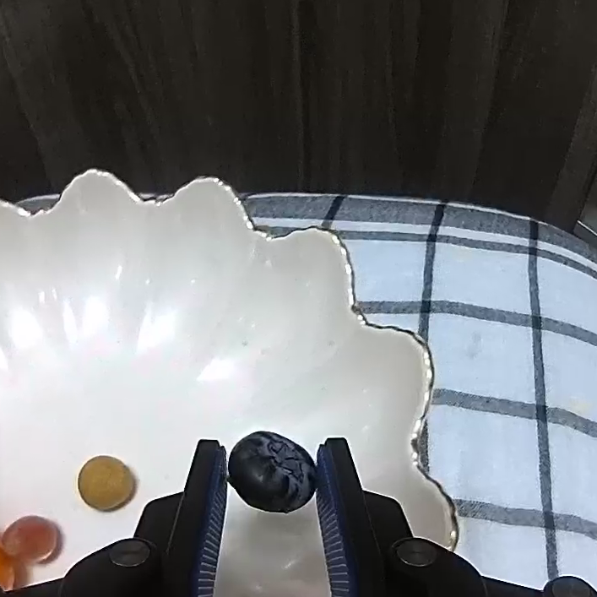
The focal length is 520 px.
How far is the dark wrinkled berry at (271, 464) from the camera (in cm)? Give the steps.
Actual size ≈ 1.8 cm
Edges: (269, 512), (274, 433)
Size in the image = √((274 - 269)² + (512 - 433)²) = 79 px
Depth = focal length · actual size / size in the image = 520 · 1.8 / 79 = 11.8 cm
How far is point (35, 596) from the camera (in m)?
0.070
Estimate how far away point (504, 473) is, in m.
0.207
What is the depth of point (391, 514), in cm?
9.1
